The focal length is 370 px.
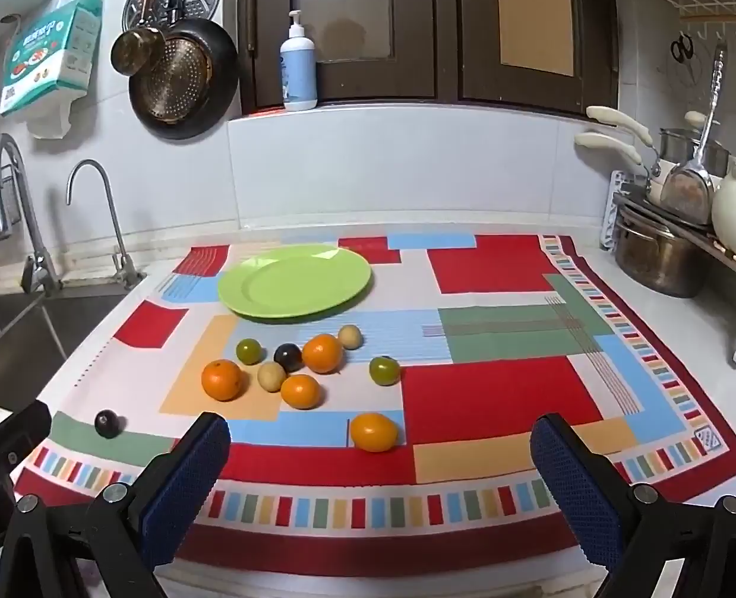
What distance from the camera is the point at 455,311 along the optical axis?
450 millimetres

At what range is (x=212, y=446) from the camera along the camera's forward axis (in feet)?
0.31

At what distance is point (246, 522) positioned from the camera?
0.702 ft

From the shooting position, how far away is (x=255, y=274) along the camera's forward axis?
54.5cm

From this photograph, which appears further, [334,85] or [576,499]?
[334,85]

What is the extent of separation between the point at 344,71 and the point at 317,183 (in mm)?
219

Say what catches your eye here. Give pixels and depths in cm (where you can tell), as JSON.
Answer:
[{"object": "dark plum", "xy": [289, 356], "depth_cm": 35.0}, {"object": "patchwork cloth", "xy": [500, 391], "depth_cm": 32.4}, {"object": "green plate", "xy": [295, 282], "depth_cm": 52.6}, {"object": "steel sink", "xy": [1, 337]}]

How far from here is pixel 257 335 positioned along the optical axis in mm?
420

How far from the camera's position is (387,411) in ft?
1.02

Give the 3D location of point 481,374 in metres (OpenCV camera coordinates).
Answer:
(0.113, 0.075, 0.346)

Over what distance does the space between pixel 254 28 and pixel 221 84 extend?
15.0 cm

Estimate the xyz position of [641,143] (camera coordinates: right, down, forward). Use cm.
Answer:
(53.2, -31.1, 52.2)

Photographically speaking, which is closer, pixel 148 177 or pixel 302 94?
pixel 302 94

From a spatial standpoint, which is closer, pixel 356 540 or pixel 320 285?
pixel 356 540

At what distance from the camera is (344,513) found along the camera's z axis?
0.22 m

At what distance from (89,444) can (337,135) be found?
562mm

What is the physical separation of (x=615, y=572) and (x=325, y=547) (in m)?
0.21

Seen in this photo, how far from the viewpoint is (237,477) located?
0.25m
